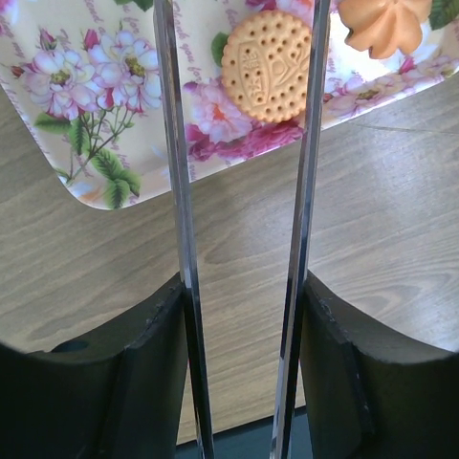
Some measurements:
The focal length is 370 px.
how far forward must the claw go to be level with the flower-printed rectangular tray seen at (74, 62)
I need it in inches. approx. 3.8 inches
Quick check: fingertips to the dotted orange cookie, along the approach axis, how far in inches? approx. 3.4 inches
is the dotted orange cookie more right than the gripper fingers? yep
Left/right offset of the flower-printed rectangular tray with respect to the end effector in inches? left: 3.2 inches
